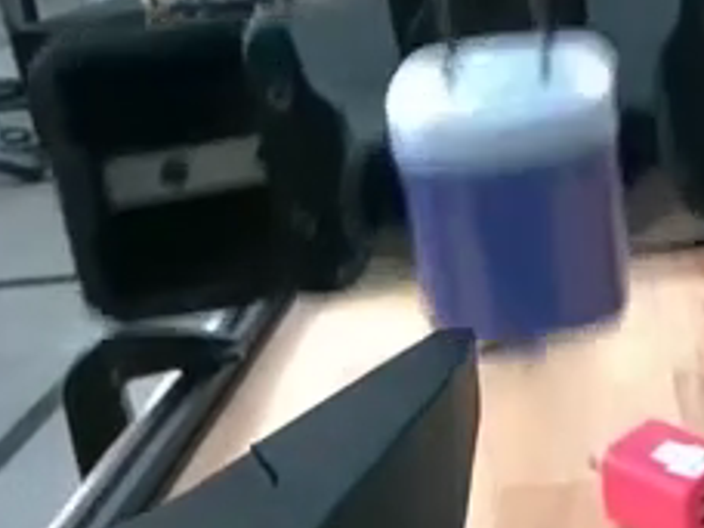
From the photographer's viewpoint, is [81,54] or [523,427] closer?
[81,54]

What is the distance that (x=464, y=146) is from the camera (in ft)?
0.410

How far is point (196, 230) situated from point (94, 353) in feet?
1.029

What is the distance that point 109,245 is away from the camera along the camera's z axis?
0.709ft

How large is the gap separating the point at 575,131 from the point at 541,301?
23mm

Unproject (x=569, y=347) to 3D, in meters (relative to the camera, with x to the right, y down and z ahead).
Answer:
(0.110, 0.043, 0.501)

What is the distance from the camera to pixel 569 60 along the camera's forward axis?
129 millimetres

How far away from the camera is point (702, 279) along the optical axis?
1.772 ft

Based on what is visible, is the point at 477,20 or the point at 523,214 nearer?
the point at 523,214

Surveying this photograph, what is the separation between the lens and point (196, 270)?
0.710ft

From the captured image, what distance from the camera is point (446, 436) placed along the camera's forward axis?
0.299ft

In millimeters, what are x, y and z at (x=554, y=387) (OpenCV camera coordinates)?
(95, 58, 469)

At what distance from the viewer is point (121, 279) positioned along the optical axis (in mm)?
216

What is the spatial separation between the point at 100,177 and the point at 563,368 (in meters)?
0.315

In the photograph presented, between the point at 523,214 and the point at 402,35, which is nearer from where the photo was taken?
the point at 523,214

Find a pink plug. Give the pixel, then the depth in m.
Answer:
(668, 489), 0.330 m

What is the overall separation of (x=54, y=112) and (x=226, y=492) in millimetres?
153

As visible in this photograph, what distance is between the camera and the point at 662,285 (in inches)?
21.34
